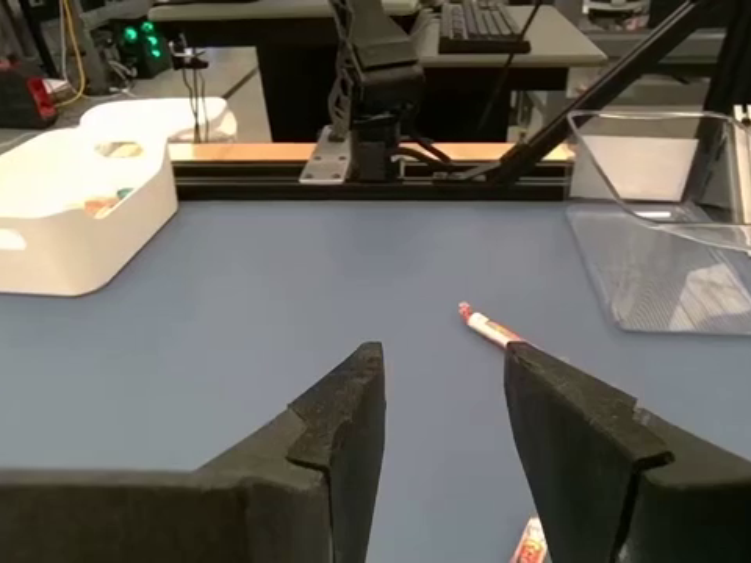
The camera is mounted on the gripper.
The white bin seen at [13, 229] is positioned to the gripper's left.
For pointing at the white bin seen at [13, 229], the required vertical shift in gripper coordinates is down.
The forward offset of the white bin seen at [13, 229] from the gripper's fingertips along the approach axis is 28.2 centimetres.
